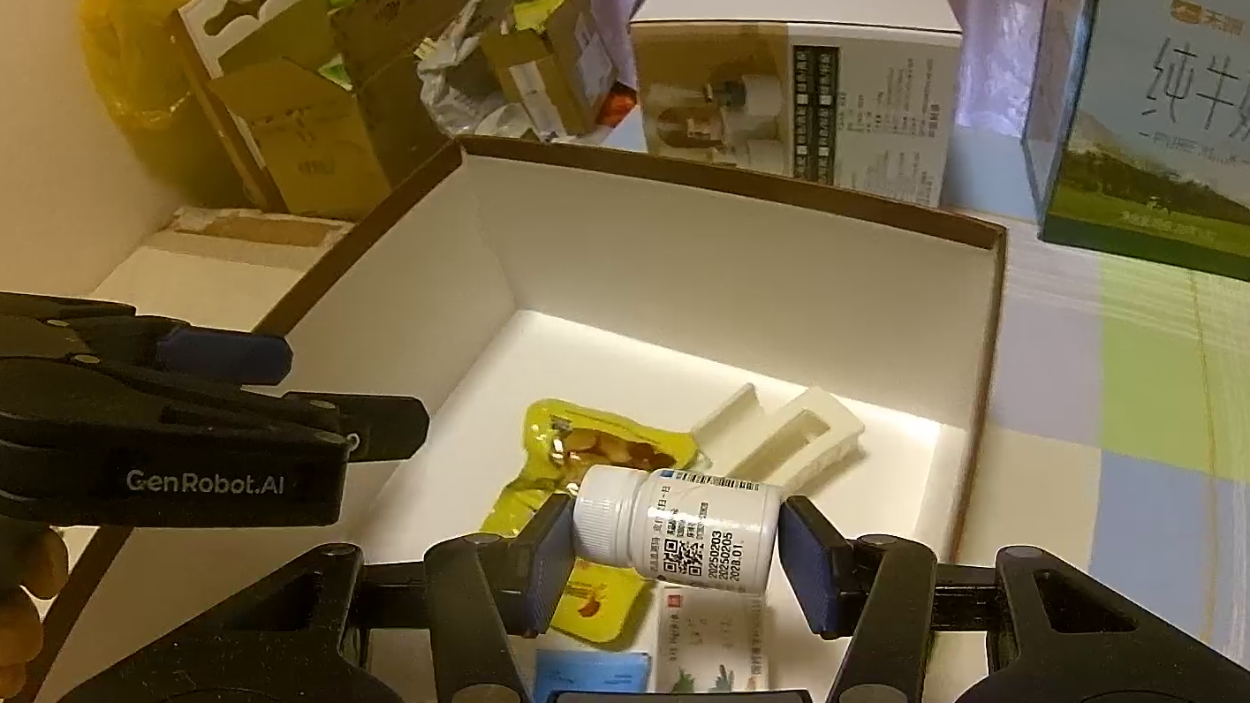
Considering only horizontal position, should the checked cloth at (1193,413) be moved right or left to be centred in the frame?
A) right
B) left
B) left
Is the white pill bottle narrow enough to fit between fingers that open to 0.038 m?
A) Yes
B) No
A) Yes
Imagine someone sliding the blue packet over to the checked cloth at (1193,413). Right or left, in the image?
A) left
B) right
B) right
